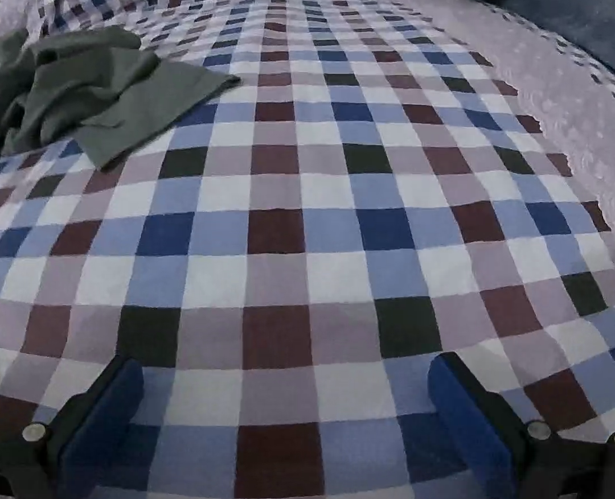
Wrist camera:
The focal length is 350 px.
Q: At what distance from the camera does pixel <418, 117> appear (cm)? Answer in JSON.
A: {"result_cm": 19.7}
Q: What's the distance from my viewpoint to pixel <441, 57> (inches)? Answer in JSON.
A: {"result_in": 10.4}
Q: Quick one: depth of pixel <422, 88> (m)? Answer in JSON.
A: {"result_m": 0.222}
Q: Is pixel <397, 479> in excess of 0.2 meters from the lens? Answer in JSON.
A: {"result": false}
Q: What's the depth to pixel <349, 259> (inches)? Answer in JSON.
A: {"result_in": 5.3}
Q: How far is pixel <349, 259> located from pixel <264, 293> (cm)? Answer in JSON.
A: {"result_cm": 3.5}
